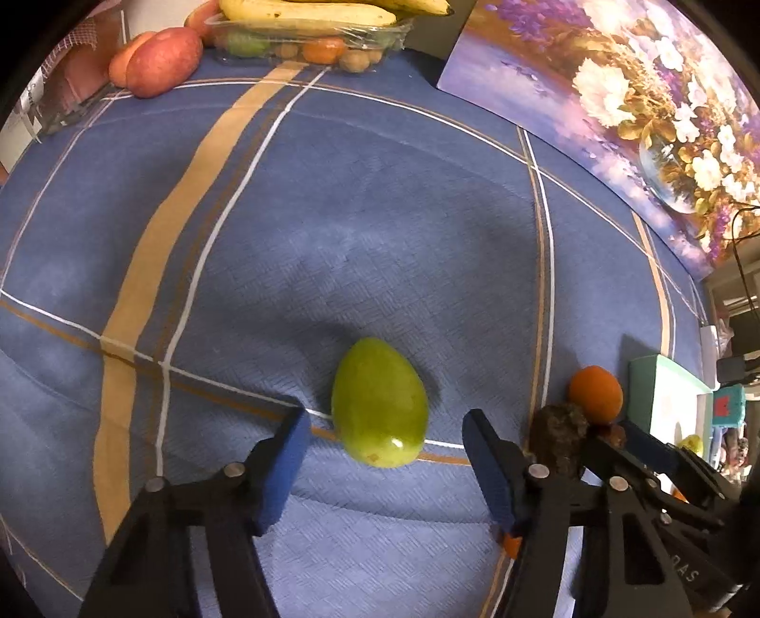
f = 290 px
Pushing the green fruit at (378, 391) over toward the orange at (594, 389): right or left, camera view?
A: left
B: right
B
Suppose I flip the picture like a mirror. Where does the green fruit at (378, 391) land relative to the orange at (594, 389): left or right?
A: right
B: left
A
